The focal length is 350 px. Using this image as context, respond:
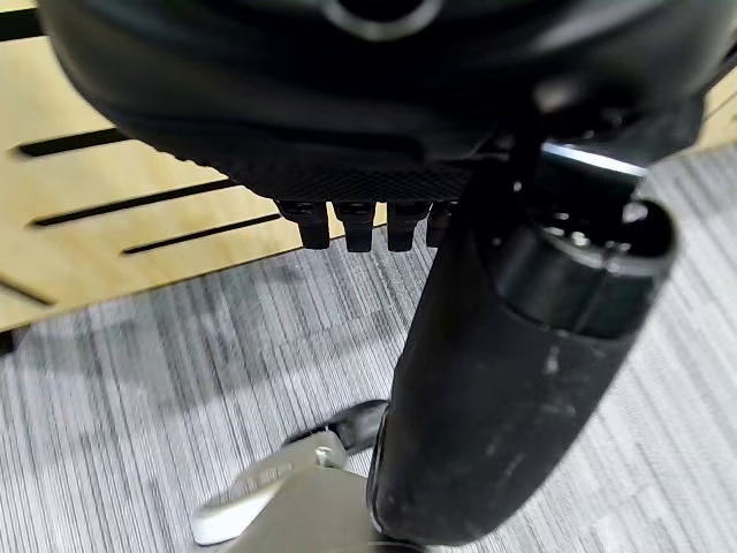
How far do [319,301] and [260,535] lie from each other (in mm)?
486

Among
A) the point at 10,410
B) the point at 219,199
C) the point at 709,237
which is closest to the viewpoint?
the point at 219,199

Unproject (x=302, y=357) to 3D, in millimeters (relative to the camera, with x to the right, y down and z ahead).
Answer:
(-149, 118, 620)

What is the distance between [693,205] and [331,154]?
1.197 m

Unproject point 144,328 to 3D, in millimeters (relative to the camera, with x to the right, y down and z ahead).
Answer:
(-415, 65, 602)

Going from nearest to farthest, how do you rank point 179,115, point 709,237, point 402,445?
point 179,115 → point 402,445 → point 709,237

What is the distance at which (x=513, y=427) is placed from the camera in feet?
0.213

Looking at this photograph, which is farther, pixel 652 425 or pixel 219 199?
pixel 652 425

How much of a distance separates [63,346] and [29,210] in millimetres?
392

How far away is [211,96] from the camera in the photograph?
50 millimetres

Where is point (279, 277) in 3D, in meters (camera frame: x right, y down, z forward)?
(-0.202, -0.026, 0.658)

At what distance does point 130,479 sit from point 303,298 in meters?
0.383

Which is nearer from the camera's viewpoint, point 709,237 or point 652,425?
point 652,425

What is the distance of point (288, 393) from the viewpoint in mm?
600

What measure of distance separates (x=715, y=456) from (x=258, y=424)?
0.874m

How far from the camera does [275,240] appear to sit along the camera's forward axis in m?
0.543

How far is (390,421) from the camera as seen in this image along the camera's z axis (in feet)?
0.279

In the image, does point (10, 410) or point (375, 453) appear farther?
point (10, 410)

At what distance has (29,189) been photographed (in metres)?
0.281

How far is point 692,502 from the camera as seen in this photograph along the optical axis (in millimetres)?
647

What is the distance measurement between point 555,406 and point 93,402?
72.6cm

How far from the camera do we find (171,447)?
55.9 centimetres

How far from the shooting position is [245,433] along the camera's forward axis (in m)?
0.575
